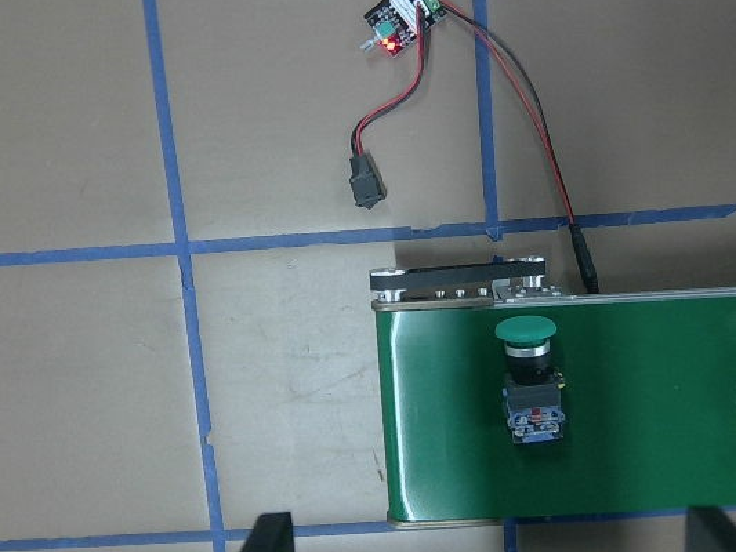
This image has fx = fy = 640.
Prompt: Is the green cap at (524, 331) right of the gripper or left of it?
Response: Right, I think.

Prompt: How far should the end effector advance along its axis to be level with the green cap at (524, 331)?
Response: About 0.258 m along the axis.

